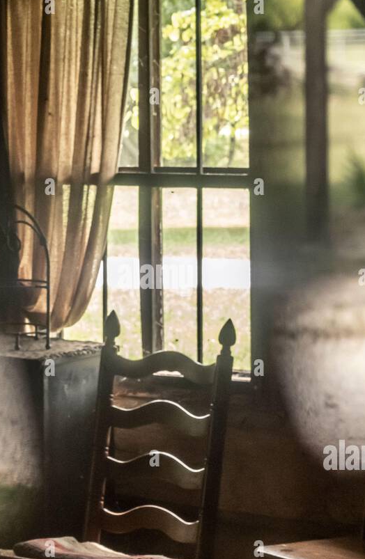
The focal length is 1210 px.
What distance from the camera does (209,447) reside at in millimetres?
3655

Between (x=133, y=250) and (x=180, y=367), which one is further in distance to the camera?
(x=133, y=250)

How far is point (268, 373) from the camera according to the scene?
4227 millimetres

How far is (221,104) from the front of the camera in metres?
4.35

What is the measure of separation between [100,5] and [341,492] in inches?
75.5

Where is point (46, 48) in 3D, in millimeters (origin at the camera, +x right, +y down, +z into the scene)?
(-502, -853, 4478)

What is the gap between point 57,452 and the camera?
13.7 feet

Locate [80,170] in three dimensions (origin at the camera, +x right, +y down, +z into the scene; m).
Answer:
(-0.37, -0.40, 4.44)

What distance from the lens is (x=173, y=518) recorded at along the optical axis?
372 cm

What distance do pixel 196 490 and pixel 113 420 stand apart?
0.55m

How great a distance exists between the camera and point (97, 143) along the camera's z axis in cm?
444

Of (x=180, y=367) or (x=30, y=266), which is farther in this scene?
(x=30, y=266)

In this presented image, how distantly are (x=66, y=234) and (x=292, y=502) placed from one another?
127 centimetres

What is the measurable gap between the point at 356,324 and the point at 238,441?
604 mm

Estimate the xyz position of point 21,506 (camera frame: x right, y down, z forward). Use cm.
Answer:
(-57, 80, 425)

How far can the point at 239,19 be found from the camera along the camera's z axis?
4284mm

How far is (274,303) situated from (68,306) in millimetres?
804

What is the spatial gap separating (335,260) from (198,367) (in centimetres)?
63

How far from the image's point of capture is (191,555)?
437cm

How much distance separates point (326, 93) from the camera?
405cm
